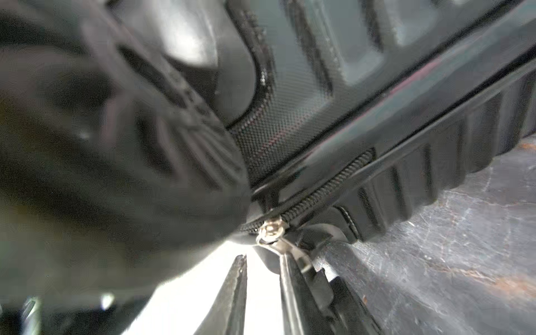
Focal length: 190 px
How big is the gap between the gripper tips and the slider @ (272, 229)?
Answer: The slider @ (272, 229) sits 2.2 cm from the gripper's fingertips.
